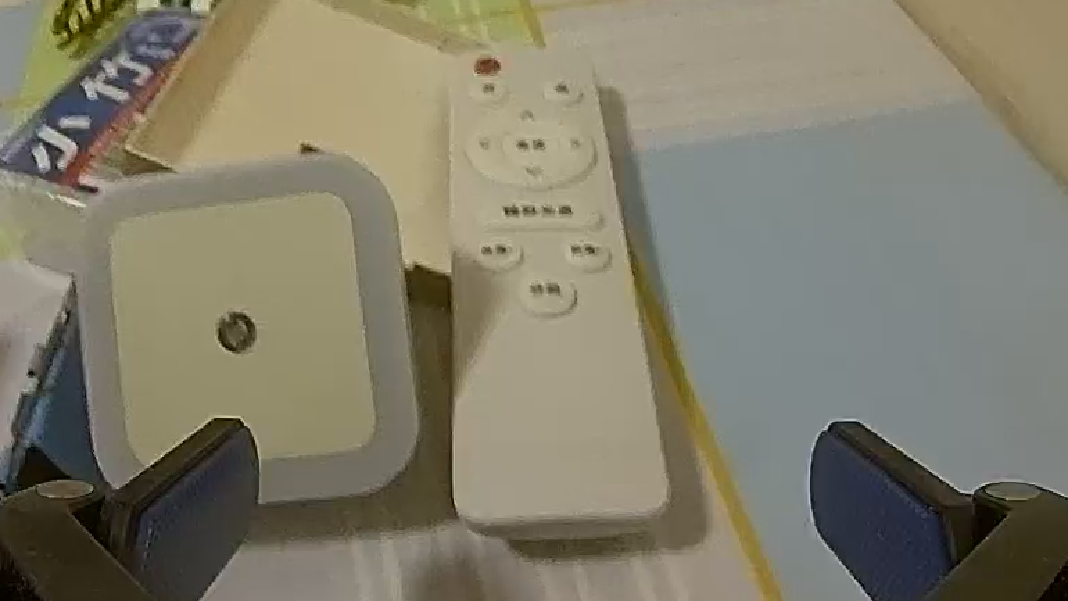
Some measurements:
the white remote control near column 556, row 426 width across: 4 cm
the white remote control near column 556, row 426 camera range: 20 cm
